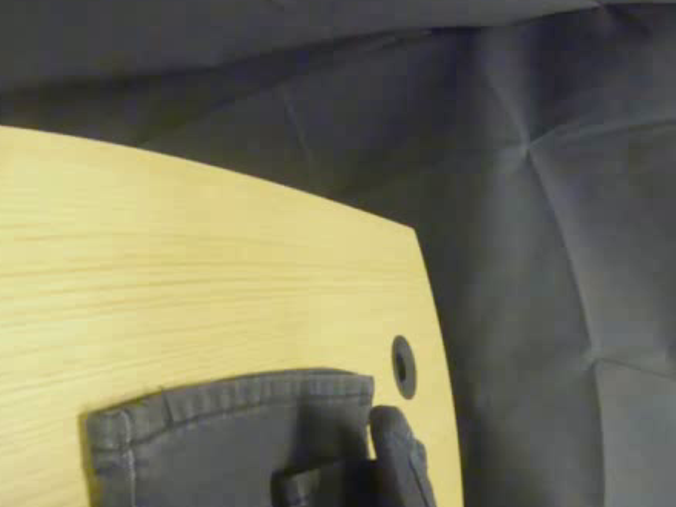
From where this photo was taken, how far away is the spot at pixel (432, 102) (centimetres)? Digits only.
105.2
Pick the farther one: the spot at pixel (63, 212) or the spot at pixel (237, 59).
spot at pixel (237, 59)
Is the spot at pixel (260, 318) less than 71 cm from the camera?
Yep
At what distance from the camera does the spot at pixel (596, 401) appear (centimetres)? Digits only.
75.9
